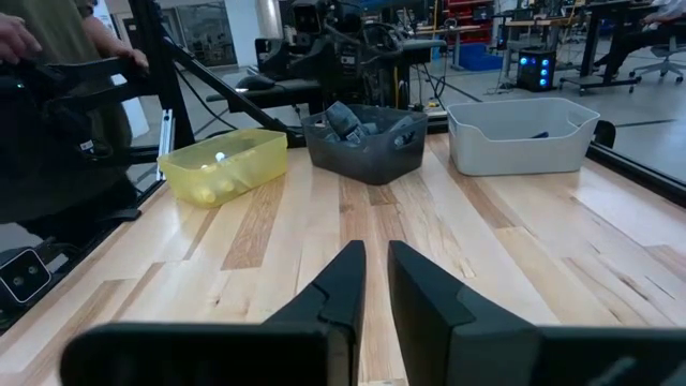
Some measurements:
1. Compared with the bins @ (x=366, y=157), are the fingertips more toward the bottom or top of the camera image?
Bottom.
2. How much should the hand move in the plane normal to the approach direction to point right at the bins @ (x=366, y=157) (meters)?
0.022 m right; 0.072 m down.
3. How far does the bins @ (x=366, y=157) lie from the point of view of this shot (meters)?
About 0.516 m.
